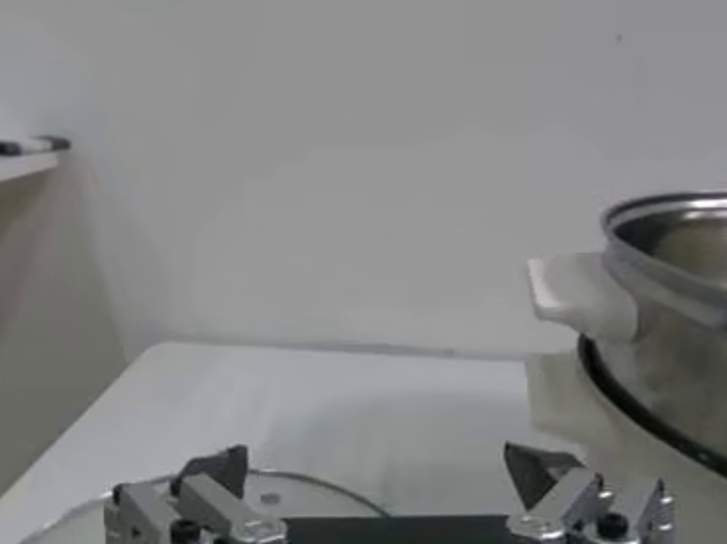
Q: How far into the scene is point (x=369, y=47), counting from the camera?
A: Approx. 62 cm.
Q: Estimate the camera's range to point (x=8, y=333).
A: Approx. 74 cm.
Q: Checking: how far is point (x=367, y=151) from my camera right now?
A: Approx. 65 cm.
Q: Roughly how far is point (x=367, y=151) from point (x=202, y=419) in the actual scene?
A: Approx. 30 cm.
Q: Find the depth of point (x=48, y=296).
A: Approx. 73 cm.
